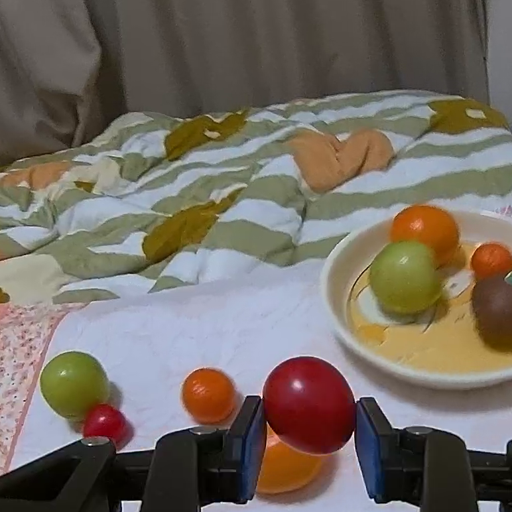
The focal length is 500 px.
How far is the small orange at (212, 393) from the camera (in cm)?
33.3
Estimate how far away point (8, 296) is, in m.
0.769
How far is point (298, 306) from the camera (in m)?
0.408
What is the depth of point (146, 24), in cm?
121.9
